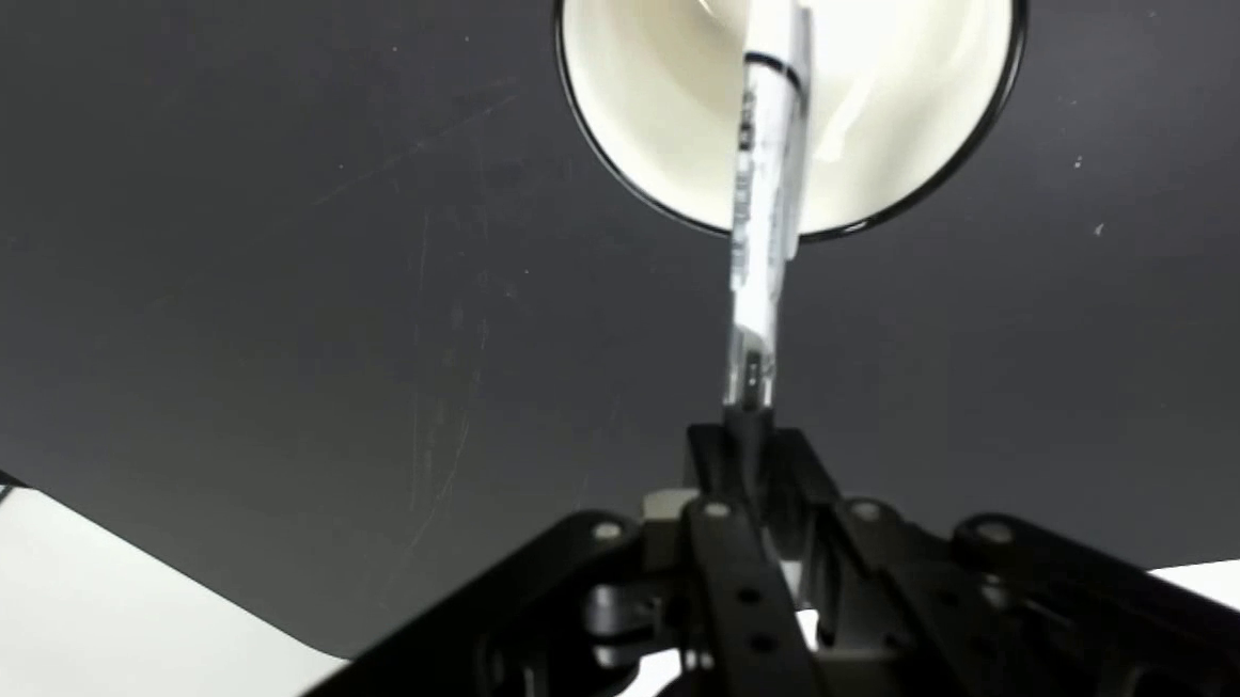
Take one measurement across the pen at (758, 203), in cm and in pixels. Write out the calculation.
Physical span: about 1.3 cm
Edges: (733, 202), (801, 207)
Span in the image = sqrt((801 - 733)^2 + (207 - 202)^2) = 68 px
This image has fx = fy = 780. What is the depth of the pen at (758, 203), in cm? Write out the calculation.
Distance from the camera = focal length * physical span / span in the image = 780 * 1.3 / 68 = 14.9 cm
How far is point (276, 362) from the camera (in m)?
0.453
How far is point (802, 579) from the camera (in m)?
0.142
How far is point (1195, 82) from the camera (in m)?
0.232
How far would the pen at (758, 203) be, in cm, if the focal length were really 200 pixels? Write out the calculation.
Distance from the camera = focal length * physical span / span in the image = 200 * 1.3 / 68 = 3.8 cm
